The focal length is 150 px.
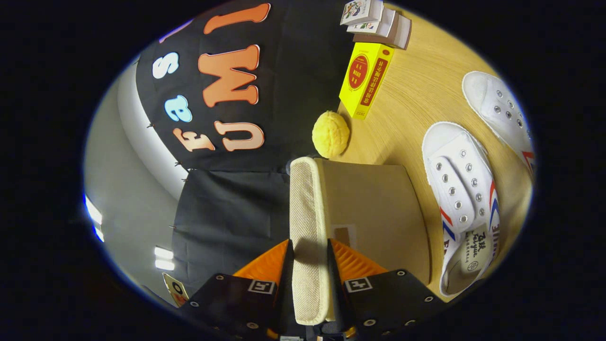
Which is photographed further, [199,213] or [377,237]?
[199,213]

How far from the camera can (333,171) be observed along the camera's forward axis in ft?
0.674

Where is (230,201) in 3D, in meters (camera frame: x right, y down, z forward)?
(-0.615, 0.232, 1.104)

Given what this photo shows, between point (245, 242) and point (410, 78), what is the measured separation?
126.9 centimetres

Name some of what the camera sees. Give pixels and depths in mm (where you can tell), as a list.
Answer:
- black cloth wall (227,203): 1090 mm
- yellow carton (365,77): 300 mm
- wooden table (426,94)
- yellow knobbly ball (330,133): 485 mm

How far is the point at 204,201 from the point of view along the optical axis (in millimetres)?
1050

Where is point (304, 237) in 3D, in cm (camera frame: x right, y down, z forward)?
(-0.4, 7.2, 14.8)

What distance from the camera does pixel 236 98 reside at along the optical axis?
63.5 centimetres

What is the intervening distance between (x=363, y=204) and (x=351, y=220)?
3.2 centimetres

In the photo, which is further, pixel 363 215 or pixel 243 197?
pixel 243 197

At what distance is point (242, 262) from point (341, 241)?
106.9 cm

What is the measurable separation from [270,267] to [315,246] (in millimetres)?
60

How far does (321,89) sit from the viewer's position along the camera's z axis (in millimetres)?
630

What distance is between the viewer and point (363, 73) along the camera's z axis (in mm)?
305

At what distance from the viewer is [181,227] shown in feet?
2.865

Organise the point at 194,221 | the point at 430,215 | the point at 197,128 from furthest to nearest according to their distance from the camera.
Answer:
the point at 194,221 > the point at 197,128 > the point at 430,215

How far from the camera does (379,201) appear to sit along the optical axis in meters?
0.192

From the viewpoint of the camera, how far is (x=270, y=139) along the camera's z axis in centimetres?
94.7
